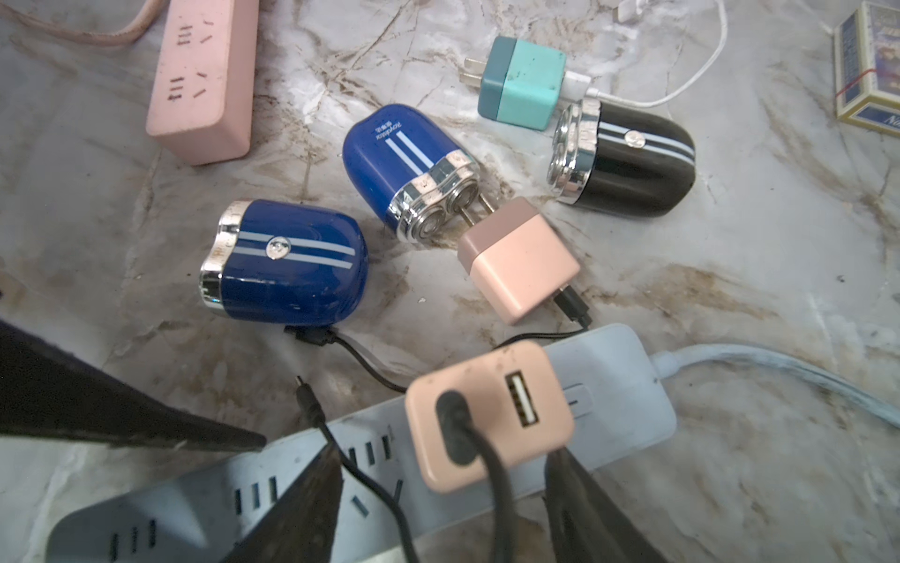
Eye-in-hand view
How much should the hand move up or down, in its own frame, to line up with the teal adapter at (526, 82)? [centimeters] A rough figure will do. up 10 cm
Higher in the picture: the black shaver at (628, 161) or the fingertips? the black shaver at (628, 161)
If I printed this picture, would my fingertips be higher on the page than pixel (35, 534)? yes
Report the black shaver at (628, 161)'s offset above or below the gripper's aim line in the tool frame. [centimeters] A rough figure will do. up 7 cm
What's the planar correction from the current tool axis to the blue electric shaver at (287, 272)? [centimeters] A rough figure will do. left 7 cm / up 3 cm
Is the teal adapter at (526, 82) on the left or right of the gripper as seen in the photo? right
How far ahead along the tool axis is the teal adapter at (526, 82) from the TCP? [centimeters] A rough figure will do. 15 cm
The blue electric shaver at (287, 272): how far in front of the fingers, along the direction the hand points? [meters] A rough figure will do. 0.06 m
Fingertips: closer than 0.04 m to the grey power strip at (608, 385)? no
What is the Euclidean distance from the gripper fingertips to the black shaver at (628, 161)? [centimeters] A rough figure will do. 15 cm
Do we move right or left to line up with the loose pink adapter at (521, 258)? right
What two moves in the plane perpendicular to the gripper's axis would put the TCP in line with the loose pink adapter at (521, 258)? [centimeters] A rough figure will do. right 3 cm / up 3 cm
